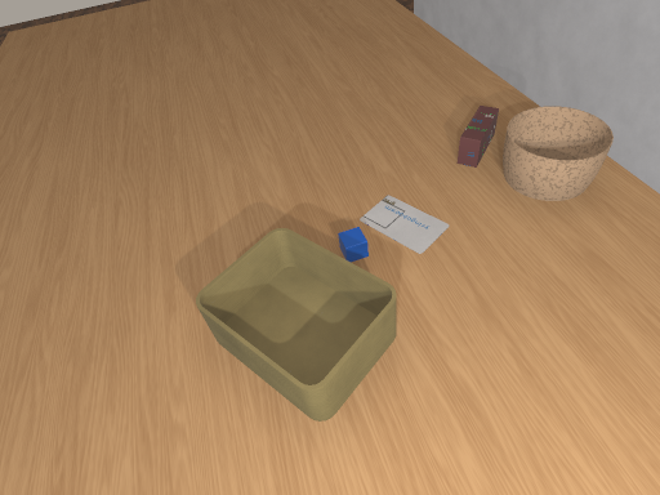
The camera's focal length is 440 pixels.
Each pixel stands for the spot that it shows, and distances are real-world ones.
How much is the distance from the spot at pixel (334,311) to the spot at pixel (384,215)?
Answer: About 0.141 m.
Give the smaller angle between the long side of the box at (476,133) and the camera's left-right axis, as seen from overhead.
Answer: About 60°.
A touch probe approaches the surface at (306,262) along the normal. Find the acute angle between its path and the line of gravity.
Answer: About 90°.
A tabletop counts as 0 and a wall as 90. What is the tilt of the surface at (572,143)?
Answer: About 82°.
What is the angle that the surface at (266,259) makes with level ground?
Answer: About 90°.
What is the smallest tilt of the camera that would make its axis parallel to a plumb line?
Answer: About 43°.
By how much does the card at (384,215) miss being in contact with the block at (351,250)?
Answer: About 0.024 m.
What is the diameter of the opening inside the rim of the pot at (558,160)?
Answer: About 0.103 m.
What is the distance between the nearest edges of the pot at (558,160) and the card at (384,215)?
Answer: About 0.095 m.
